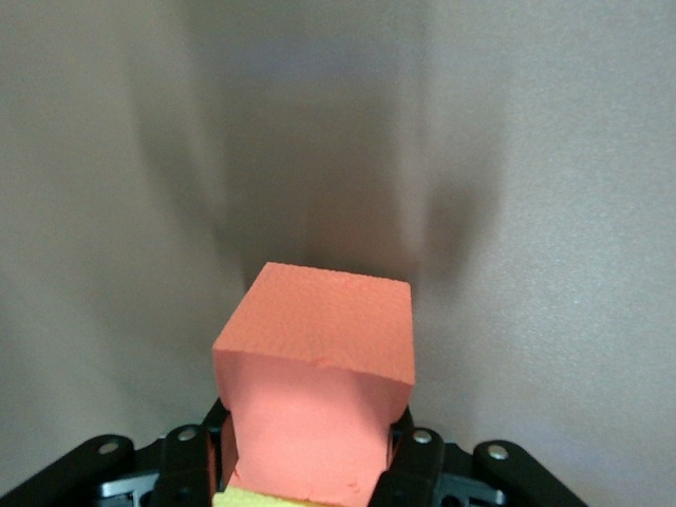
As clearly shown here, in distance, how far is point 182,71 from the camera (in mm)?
162

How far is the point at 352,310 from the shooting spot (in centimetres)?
14.4

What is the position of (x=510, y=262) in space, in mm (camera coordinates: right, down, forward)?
(64, 2, 155)

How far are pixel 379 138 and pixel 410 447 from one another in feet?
0.341

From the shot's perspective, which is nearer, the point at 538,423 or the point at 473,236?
the point at 473,236

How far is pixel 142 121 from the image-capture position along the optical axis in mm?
175

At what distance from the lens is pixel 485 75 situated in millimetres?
135

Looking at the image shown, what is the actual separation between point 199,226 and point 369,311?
9.2cm

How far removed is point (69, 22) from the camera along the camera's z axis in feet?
0.548

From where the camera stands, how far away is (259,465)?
0.139 m

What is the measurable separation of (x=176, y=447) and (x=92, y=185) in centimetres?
14.3

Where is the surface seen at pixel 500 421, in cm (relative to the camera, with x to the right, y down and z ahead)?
(7.1, 7.4, 18.3)

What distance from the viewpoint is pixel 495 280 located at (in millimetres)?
159

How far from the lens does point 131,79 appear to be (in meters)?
0.169

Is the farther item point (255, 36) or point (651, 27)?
point (255, 36)

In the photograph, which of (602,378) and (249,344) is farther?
(602,378)

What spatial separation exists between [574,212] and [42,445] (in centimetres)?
36.7

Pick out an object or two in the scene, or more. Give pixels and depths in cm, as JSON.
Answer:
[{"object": "orange-red block", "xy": [317, 370], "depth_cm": 11.9}]
